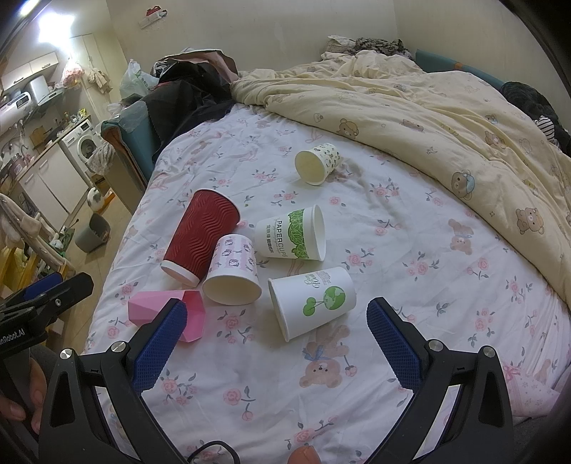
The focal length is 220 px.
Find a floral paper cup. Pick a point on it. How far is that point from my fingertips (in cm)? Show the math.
Where the fingertips would meet: at (278, 298), depth ≈ 12.9 cm
Floral paper cup: at (292, 236), depth ≈ 26.2 cm
Ahead = object depth - fingertip depth = 26.2 - 12.9 = 13.3 cm
Right of the fingertips ≈ 1.7 cm
Down from the fingertips ≈ -3.8 cm
Total distance = sqrt(ahead^2 + right^2 + down^2) = sqrt(13.3^2 + 1.7^2 + (-3.8)^2) = 13.9 cm
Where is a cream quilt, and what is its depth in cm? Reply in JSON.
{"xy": [449, 124], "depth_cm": 36.4}
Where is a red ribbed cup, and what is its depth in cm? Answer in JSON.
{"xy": [211, 216], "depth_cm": 29.6}
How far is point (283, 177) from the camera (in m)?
0.433
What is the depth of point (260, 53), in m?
1.124
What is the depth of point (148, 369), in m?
0.065
